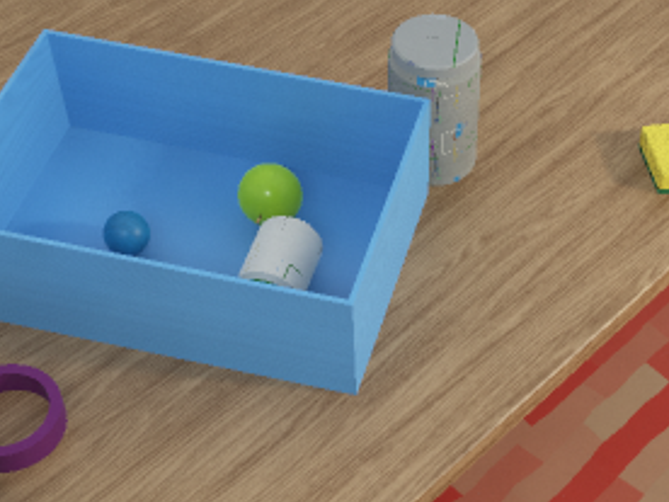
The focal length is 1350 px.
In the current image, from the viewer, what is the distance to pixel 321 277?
49.75 inches

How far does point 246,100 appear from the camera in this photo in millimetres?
1318

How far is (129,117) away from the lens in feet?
4.537

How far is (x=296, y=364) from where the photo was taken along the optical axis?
3.821ft

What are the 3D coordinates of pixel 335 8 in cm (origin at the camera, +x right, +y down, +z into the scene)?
(0.3, -27.2, 154.6)

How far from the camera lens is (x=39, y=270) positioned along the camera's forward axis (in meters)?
1.172

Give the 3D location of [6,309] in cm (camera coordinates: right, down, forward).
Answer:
(-29.0, 5.3, 122.9)

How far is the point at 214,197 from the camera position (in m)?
1.340

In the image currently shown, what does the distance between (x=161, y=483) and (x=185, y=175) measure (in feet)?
1.185

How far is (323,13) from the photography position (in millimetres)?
1540

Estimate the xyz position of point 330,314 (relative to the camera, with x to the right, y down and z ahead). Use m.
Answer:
(-0.003, 0.051, 1.101)

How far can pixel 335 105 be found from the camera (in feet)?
4.224

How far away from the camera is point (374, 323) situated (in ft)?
3.911
